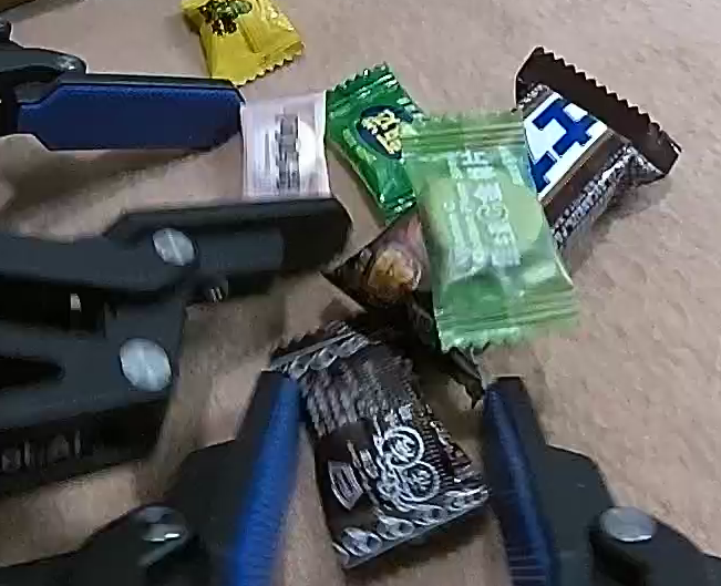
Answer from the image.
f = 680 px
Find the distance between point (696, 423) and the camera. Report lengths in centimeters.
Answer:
11.9cm.
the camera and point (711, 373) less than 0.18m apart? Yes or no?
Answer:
Yes.
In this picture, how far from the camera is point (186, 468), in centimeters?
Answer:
9.6cm.
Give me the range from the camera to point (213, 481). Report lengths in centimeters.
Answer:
9.1cm.
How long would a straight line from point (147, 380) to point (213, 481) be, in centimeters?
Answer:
1.7cm.
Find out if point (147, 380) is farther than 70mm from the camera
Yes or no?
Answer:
Yes.
